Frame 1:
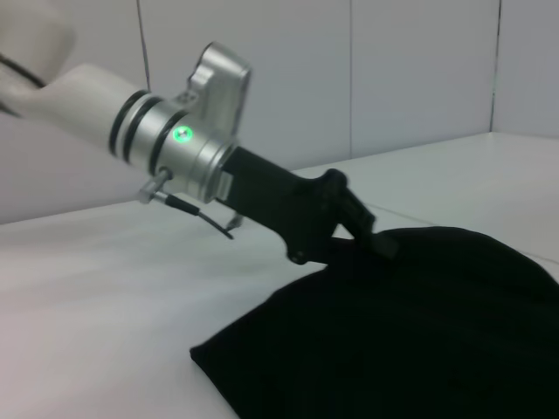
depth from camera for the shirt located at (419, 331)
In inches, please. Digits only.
15.4

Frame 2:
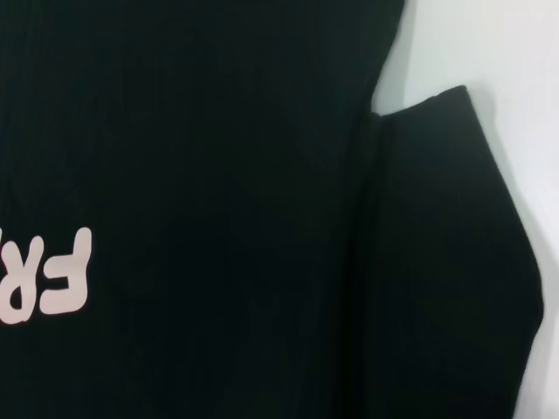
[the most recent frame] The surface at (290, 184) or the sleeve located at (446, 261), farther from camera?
surface at (290, 184)

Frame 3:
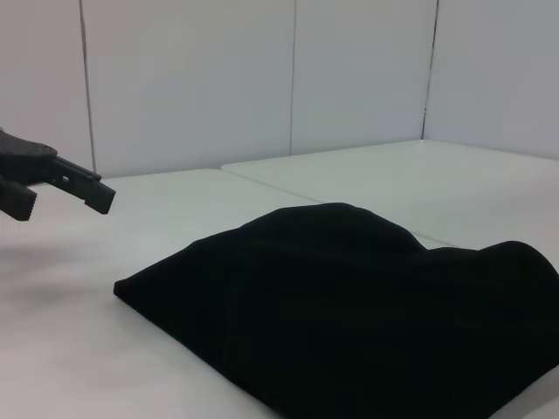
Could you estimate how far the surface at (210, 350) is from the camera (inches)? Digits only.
13.8

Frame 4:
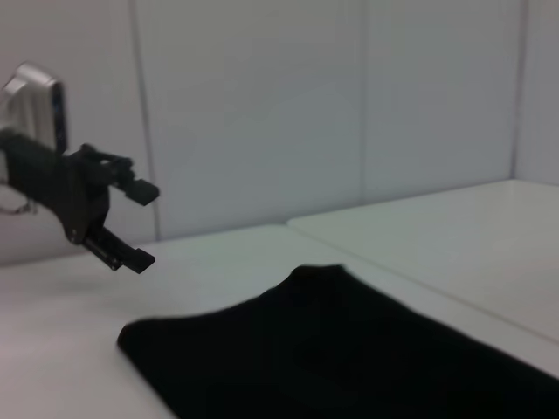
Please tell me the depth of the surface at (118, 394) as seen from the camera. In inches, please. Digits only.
15.9

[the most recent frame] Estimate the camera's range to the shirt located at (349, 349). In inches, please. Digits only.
18.0

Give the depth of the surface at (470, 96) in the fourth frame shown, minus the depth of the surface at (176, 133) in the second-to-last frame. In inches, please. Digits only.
6.3

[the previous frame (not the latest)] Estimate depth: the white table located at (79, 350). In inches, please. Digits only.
14.0

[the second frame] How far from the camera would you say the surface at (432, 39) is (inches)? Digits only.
9.5

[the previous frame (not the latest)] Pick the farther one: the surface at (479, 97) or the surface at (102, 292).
surface at (479, 97)

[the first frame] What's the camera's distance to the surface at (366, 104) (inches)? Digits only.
40.4

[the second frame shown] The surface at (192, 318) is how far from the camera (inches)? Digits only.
9.9

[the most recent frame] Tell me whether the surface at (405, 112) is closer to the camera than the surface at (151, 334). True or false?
False

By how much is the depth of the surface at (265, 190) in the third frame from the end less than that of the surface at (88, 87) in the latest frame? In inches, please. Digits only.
17.4

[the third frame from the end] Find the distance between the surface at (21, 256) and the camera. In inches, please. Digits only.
12.4

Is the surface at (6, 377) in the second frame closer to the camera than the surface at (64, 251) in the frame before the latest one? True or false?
True

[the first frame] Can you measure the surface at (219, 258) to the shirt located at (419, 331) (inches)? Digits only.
9.8

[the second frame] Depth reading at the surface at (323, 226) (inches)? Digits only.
9.3

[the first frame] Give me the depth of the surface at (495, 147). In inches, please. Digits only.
42.3

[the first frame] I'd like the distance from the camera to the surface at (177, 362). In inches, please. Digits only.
15.1

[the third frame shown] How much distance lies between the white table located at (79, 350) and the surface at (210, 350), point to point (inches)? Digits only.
3.4

